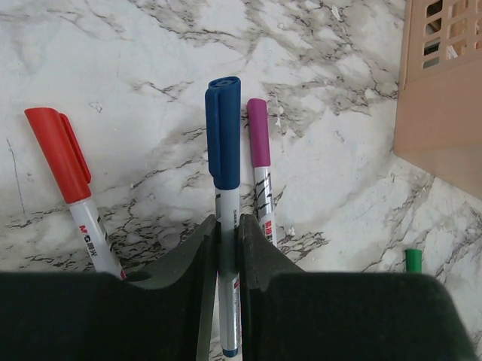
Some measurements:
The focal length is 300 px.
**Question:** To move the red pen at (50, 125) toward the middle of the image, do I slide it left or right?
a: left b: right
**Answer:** b

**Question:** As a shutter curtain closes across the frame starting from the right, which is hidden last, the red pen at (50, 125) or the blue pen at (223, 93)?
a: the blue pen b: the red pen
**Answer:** b

